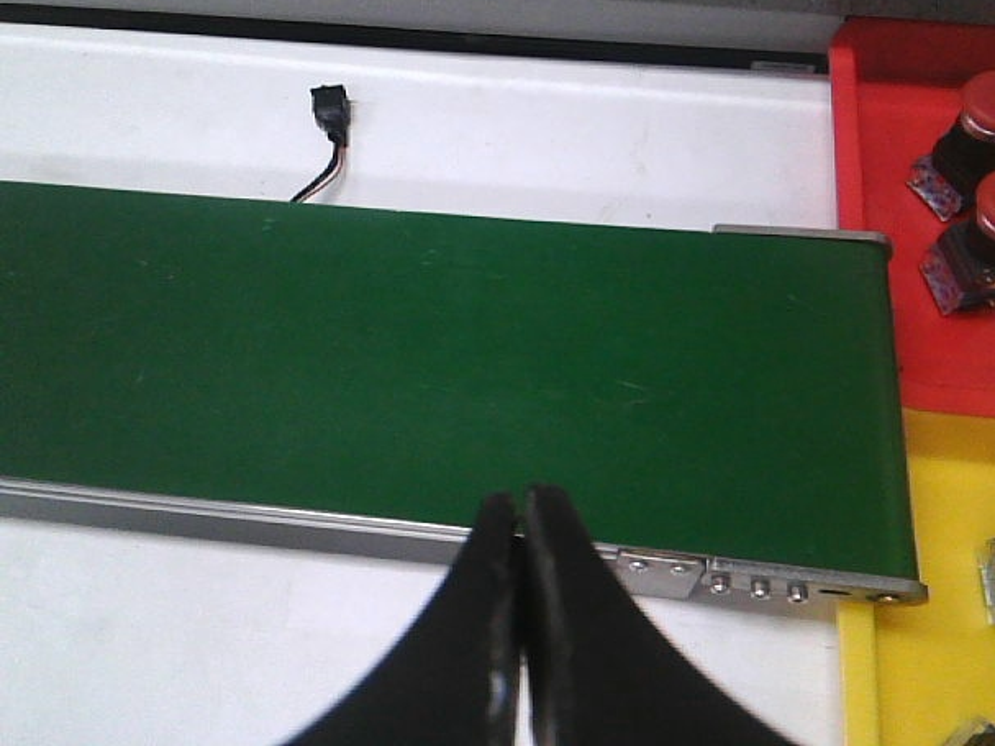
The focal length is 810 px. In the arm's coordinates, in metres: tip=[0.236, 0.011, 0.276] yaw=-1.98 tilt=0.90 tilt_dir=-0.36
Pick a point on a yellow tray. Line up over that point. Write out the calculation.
Yellow tray: pixel (926, 668)
Spot straight below the gripper: (578, 712)
Gap right in the image ≈ 0.144 m
Gap up in the image ≈ 0.021 m
Image right, in the arm's axes = (cos(yaw), sin(yaw)) = (cos(-1.98), sin(-1.98)) = (-0.398, -0.917)
Image up, in the arm's axes = (-sin(yaw), cos(yaw)) = (0.917, -0.398)
Move = gap right · image right + gap up · image up = 0.144 · (-0.398, -0.917) + 0.021 · (0.917, -0.398) = (-0.038, -0.140) m
Goal = tip + move = (0.236, 0.011) + (-0.038, -0.140) = (0.198, -0.129) m
Length of the move = √((-0.038)² + (-0.140)²) = 0.145 m
Lined up to begin with (within 0.02 m)? 0.145 ≥ 0.02, so no
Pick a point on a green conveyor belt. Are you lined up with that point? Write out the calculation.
Green conveyor belt: pixel (333, 359)
Spot straight below the gripper: (578, 712)
Gap right in the image ≈ -0.100 m
Gap up in the image ≈ 0.140 m
Image right, in the arm's axes = (cos(yaw), sin(yaw)) = (cos(-1.98), sin(-1.98)) = (-0.398, -0.917)
Image up, in the arm's axes = (-sin(yaw), cos(yaw)) = (0.917, -0.398)
Move = gap right · image right + gap up · image up = -0.100 · (-0.398, -0.917) + 0.140 · (0.917, -0.398) = (0.168, 0.036) m
Goal = tip + move = (0.236, 0.011) + (0.168, 0.036) = (0.404, 0.047) m
Length of the move = √(0.168² + 0.036²) = 0.172 m
Lined up (within 0.02 m)? 0.172 ≥ 0.02, so no
